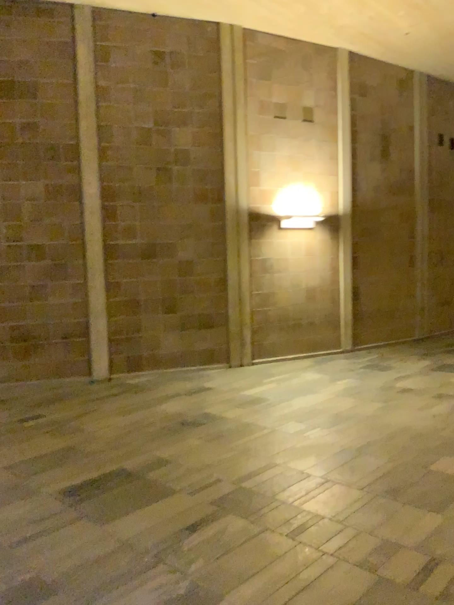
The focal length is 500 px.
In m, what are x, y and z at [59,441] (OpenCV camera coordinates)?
(-1.39, 1.22, 4.20)

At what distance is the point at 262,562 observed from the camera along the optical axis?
2455 mm

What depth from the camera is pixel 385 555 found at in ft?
8.14

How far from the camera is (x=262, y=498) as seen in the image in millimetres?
3117

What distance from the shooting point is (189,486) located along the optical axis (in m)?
3.32

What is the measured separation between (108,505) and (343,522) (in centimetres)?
139

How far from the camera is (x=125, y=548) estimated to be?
2.61m

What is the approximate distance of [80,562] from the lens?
8.19 ft

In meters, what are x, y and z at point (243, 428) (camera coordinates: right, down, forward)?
(0.15, 1.16, 4.45)

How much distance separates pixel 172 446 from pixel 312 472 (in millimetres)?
1177

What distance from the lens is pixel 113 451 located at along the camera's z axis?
398cm

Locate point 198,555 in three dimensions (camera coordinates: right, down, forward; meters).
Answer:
(-0.14, 1.30, 2.53)

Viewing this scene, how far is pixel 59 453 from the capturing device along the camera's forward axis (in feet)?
12.9

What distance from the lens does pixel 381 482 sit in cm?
329
